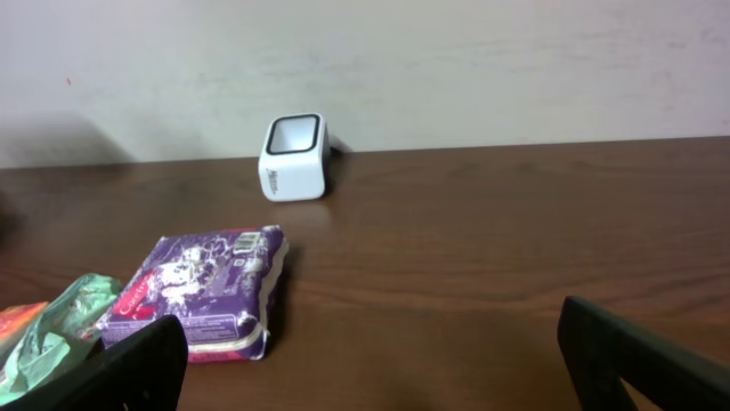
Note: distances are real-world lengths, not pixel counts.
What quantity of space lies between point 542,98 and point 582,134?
84 millimetres

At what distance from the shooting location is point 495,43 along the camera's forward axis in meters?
0.510

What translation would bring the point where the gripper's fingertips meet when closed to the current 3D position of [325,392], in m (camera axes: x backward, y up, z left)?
(-0.172, -0.101, 0.026)

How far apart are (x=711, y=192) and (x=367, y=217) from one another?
0.383 m

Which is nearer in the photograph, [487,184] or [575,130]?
[487,184]

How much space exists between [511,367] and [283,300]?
0.668 ft

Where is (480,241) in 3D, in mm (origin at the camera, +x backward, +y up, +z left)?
(-387, -39, -125)

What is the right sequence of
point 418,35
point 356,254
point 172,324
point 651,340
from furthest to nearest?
point 418,35 > point 356,254 > point 172,324 > point 651,340

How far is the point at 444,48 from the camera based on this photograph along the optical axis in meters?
0.526

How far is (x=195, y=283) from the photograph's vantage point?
294 millimetres

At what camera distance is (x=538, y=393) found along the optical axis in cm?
24.4

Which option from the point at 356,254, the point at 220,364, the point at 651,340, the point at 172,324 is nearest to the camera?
the point at 651,340

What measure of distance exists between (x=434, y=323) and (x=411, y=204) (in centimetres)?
19.1

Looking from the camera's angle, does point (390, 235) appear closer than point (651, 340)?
No

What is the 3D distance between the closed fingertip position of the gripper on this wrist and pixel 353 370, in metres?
0.205

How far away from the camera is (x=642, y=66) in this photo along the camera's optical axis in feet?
1.608

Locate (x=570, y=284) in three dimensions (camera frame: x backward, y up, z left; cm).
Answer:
(-32.0, -7.0, -18.2)

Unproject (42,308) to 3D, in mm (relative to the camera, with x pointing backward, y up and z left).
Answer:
(-340, -97, 296)

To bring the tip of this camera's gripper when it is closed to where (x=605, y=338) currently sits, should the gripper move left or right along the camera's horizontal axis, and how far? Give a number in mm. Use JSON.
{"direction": "right", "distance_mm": 51}

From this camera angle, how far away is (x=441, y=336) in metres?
0.293

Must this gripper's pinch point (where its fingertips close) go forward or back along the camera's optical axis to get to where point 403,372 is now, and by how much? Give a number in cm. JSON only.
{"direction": "forward", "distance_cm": 17.7}

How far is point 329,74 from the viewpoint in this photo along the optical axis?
22.70 inches

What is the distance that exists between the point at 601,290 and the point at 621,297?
14mm

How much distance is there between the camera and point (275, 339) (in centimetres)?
31.4

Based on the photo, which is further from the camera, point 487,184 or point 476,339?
point 487,184

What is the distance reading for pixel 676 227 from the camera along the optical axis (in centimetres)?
36.3

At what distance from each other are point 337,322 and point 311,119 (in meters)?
0.320
